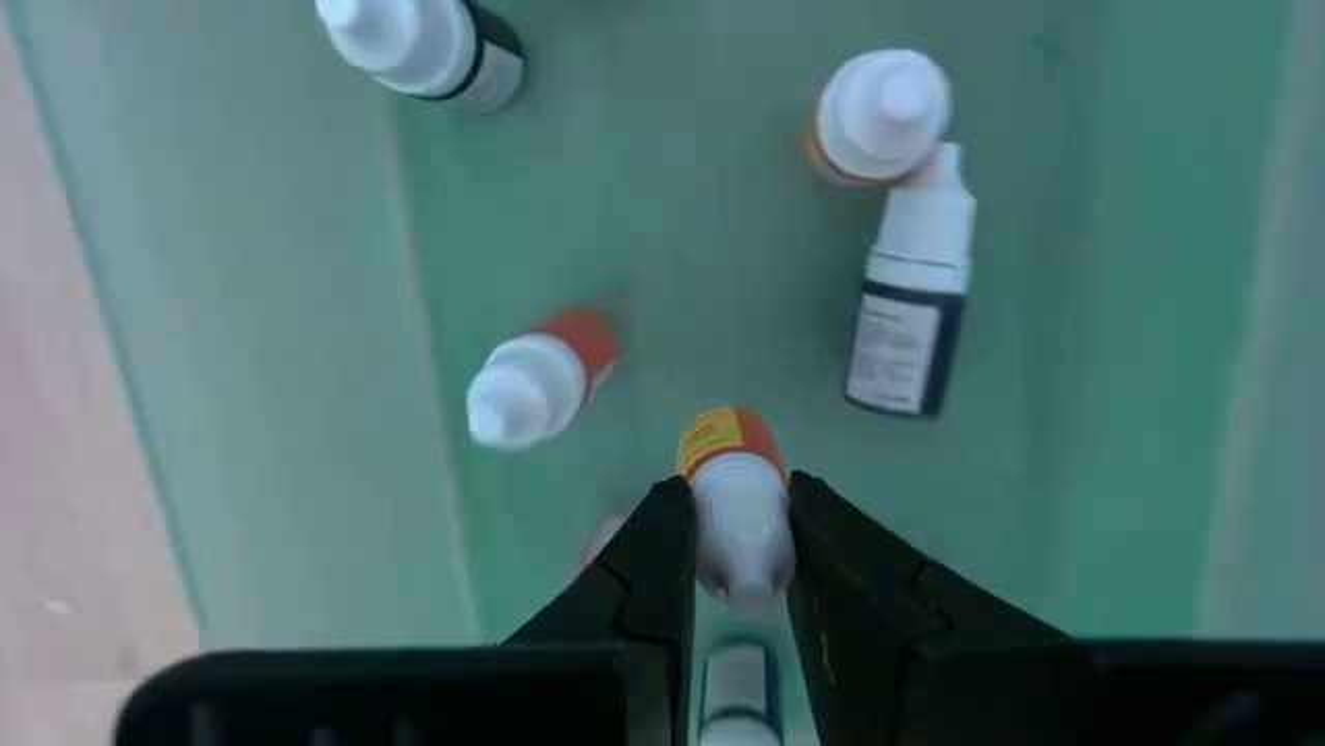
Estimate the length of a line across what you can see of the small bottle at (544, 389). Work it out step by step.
True size ~ 1.8 cm
Endpoints: (516, 336), (564, 428)
Size in pixels = sqrt((564 - 516)**2 + (428 - 336)**2) = 104 px
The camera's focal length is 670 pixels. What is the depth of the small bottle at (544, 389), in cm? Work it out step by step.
Depth = focal length * true size / size in pixels = 670 * 1.8 / 104 = 11.6 cm
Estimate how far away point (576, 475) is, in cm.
16.1
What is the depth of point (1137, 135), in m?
0.13
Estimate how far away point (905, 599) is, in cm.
6.4
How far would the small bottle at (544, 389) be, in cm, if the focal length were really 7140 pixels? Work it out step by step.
Depth = focal length * true size / size in pixels = 7140 * 1.8 / 104 = 123.6 cm
